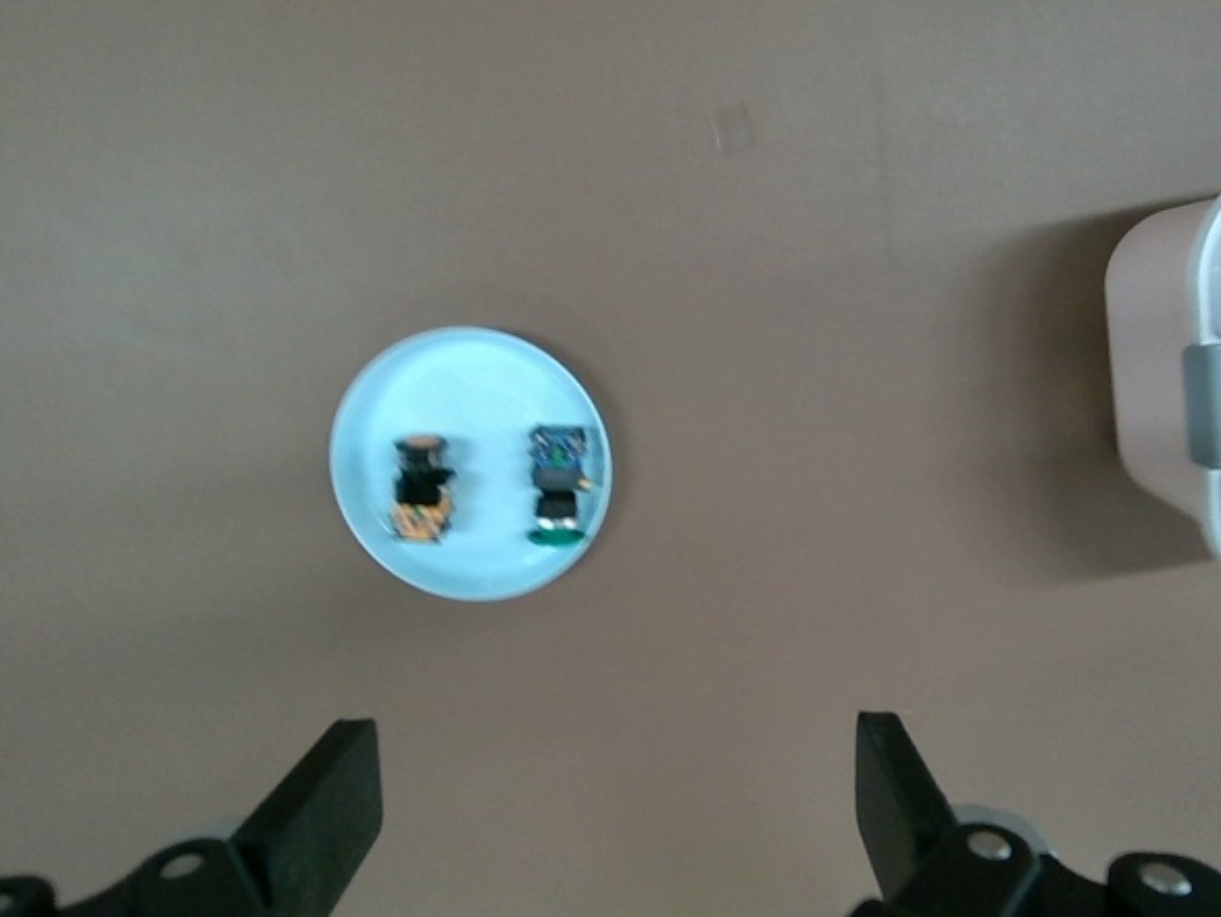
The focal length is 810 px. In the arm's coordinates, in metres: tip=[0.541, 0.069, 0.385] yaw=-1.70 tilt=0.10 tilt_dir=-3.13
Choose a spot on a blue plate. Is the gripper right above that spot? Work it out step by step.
Blue plate: at (480, 386)
Spot straight below the gripper: (649, 408)
Error right in the image ≈ -0.113 m
Error up in the image ≈ 0.018 m
Image right, in the arm's axes = (cos(yaw), sin(yaw)) = (cos(-1.70), sin(-1.70)) = (-0.129, -0.992)
Image up, in the arm's axes = (-sin(yaw), cos(yaw)) = (0.992, -0.129)
Move = error right × image right + error up × image up = -0.113 × (-0.129, -0.992) + 0.018 × (0.992, -0.129) = (0.032, 0.110) m
New position = tip + move = (0.541, 0.069) + (0.032, 0.110) = (0.573, 0.179) m
Length of the move = √(0.032² + 0.110²) = 0.115 m
Lined up (within 0.02 m)? 0.115 ≥ 0.02, so no
